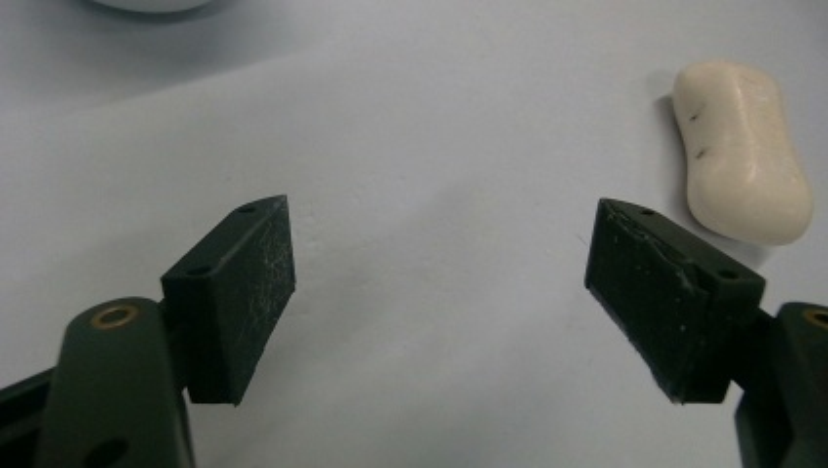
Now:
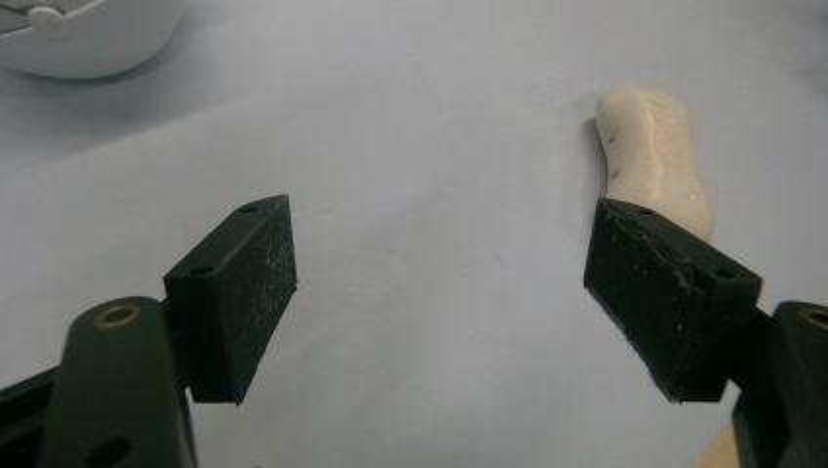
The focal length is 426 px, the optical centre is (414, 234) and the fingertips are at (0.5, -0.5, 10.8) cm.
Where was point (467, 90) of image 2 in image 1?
[538, 58]
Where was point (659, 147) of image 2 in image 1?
[753, 125]
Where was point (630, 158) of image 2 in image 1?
[720, 136]
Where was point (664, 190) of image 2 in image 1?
[764, 170]
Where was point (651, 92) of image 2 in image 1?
[741, 67]
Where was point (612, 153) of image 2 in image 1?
[694, 131]
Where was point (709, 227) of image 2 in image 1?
[809, 211]
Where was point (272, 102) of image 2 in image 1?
[339, 56]
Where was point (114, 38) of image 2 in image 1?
out of view
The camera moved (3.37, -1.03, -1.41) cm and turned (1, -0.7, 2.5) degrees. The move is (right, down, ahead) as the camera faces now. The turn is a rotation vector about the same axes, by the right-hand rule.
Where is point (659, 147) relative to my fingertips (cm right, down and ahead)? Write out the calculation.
Match in image 1: (753, 125)
Lens distortion: small
Corrected for the turn = (753, 125) rotated by (-1, 0.7, -2.5) degrees = (755, 117)
Parallax in x = 755 − 659 = 96 px
Pixels from centre = 755 − 414 = 341 px
Depth = (focal length × move right − pixels from centre × move ahead) / parallax = (426 × 3.37 − 341 × (-1.41)) / 96 = (1435.62 − (-480.81)) / 96 = 1916.43 / 96 = 20.0 cm
Right of the camera = (x − centre x) × depth / focal length = (659 − 414) × 20.0 / 426 = 11.5 cm
Down from the camera = (y − centre y) × depth / focal length = (147 − 234) × 20.0 / 426 = -4.1 cm
From the fingertips = (right, down, depth) − fingertips = (11.5, -4.1, 20.0) − (0.5, -0.5, 10.8) = (11.0, -3.6, 9.2) cm
Between the fingers? no
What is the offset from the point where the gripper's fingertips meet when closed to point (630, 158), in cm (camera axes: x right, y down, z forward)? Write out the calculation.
Match in image 1: (720, 136)
Lens distortion: small
Corrected for the turn = (720, 136) rotated by (-1, 0.7, -2.5) degrees = (722, 130)
Parallax in x = 722 − 630 = 92 px
Pixels from centre = 722 − 414 = 308 px
Depth = (focal length × move right − pixels from centre × move ahead) / parallax = (426 × 3.37 − 308 × (-1.41)) / 92 = (1435.62 − (-434.28)) / 92 = 1869.9 / 92 = 20.3 cm
Right of the camera = (x − centre x) × depth / focal length = (630 − 414) × 20.3 / 426 = 10.3 cm
Down from the camera = (y − centre y) × depth / focal length = (158 − 234) × 20.3 / 426 = -3.6 cm
From the fingertips = (right, down, depth) − fingertips = (10.3, -3.6, 20.3) − (0.5, -0.5, 10.8) = (9.8, -3.1, 9.5) cm
Between the fingers? no
